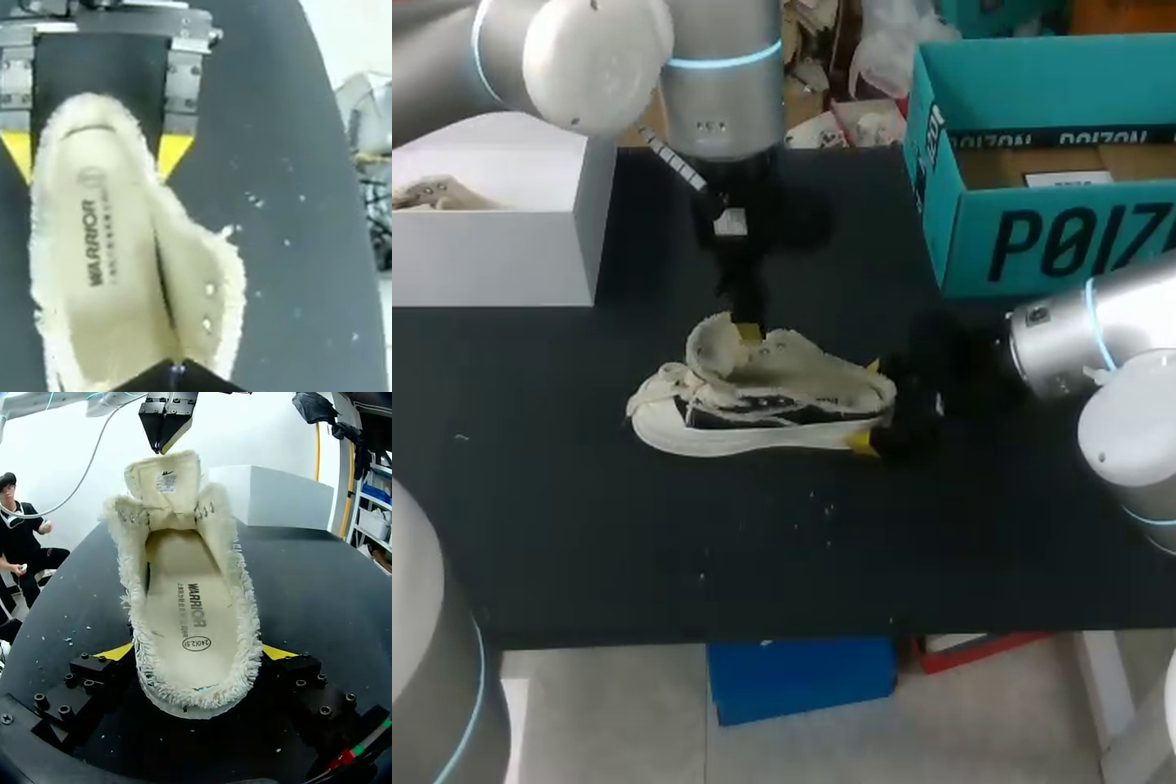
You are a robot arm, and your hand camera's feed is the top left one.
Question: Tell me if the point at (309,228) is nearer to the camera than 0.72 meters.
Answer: yes

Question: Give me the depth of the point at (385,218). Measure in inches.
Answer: around 40.3 inches

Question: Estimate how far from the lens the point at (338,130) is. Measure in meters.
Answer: around 0.319 meters

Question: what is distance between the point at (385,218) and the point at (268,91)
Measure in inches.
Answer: around 35.5 inches

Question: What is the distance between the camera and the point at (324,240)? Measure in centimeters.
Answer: around 28.9 centimeters

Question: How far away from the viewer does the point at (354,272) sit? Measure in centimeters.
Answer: around 29.4 centimeters

